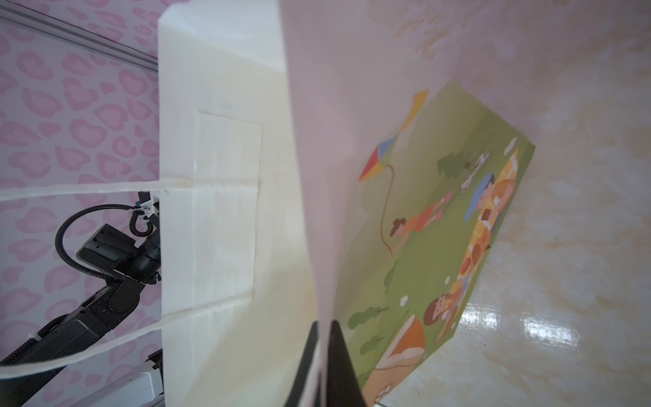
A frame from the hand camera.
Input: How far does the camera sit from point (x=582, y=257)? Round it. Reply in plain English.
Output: The depth at point (x=582, y=257) is 21 centimetres.
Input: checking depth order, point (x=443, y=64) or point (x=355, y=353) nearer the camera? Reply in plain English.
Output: From the camera's viewpoint, the closer of point (x=443, y=64) and point (x=355, y=353) is point (x=355, y=353).
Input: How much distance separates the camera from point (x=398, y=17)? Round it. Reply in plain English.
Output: Point (x=398, y=17) is at a depth of 29 centimetres.
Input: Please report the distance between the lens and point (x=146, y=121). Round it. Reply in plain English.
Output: The camera's distance to point (x=146, y=121) comes out to 73 centimetres.
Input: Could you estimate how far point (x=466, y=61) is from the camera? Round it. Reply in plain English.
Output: Looking through the camera, point (x=466, y=61) is about 25 centimetres away.
